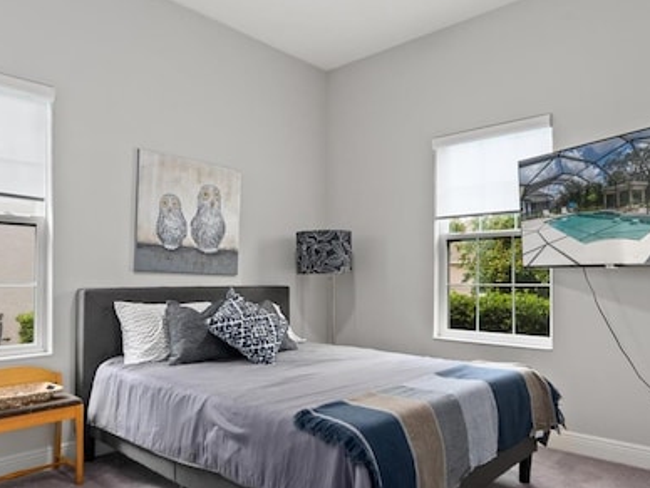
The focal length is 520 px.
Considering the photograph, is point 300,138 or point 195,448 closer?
point 195,448

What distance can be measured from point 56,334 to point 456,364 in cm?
237

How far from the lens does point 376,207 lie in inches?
177

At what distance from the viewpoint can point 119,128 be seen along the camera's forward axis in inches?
137

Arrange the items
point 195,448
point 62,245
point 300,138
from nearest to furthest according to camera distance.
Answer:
point 195,448 < point 62,245 < point 300,138

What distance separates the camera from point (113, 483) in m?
2.79

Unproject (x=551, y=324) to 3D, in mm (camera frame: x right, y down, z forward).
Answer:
(1523, 542, 3410)

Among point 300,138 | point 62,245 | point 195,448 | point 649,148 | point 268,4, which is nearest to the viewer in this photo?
point 195,448

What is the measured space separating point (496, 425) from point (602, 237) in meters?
1.26

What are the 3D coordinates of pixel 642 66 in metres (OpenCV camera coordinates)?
(1.92, -1.07, 3.15)

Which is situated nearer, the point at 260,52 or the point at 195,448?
the point at 195,448

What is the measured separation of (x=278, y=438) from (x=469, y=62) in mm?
3183

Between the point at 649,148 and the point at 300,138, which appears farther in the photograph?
the point at 300,138

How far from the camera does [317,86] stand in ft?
16.2

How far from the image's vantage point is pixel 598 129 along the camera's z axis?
3293mm

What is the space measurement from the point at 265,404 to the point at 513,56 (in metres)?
3.01

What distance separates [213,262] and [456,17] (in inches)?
102

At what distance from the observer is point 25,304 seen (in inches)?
122

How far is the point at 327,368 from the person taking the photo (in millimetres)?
2836

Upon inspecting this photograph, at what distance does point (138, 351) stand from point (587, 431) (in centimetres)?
285

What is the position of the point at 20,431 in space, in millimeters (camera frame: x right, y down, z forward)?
(-1729, 1074, 2951)

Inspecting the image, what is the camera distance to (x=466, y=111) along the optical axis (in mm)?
3951

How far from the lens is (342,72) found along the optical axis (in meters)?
4.87
